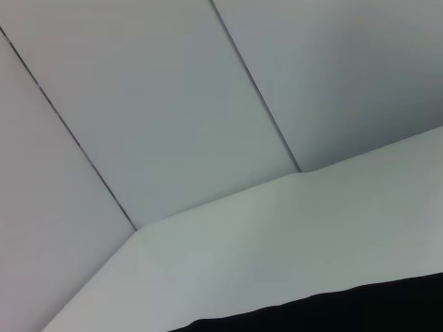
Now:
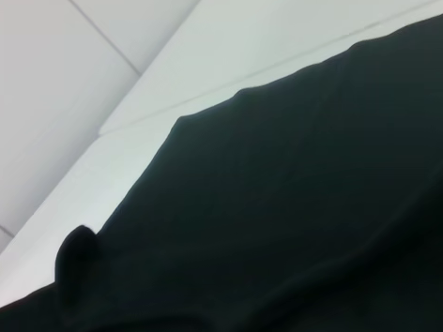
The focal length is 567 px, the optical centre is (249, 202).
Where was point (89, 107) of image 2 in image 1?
out of view
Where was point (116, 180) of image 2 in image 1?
out of view
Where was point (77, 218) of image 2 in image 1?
out of view
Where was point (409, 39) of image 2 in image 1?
out of view
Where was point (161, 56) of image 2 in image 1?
out of view
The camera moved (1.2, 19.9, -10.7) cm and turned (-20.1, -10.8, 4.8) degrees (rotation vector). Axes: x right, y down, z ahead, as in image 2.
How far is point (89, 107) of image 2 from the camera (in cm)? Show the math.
Same point in image 1: out of view, so can't triangulate
Depth by eye ≈ 104.6 cm
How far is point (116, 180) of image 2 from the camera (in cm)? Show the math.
Same point in image 1: out of view, so can't triangulate
Depth by eye ≈ 75.1 cm
